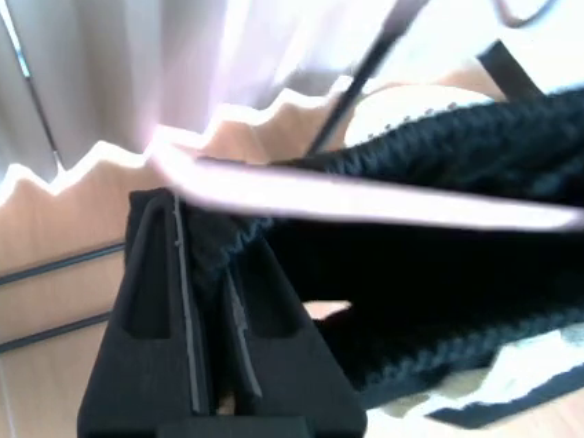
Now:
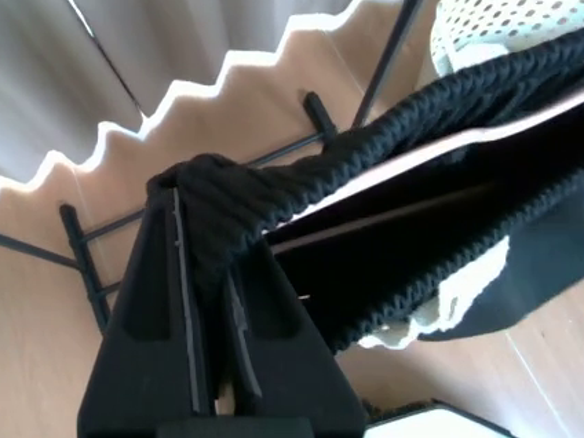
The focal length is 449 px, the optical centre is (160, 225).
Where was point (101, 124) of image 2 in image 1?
[13, 165]
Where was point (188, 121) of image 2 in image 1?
[106, 187]
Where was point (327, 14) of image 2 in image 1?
[253, 109]
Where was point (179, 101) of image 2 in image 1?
[102, 164]
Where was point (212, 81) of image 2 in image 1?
[139, 151]
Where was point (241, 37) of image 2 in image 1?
[176, 112]
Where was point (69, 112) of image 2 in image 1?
out of view
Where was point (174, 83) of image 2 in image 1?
[99, 143]
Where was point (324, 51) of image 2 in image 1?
[249, 145]
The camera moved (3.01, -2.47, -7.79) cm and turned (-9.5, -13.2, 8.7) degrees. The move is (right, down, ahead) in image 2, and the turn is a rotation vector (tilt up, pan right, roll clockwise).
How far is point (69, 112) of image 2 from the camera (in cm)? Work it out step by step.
In image 1: out of view, so can't triangulate
Depth ≈ 124.7 cm
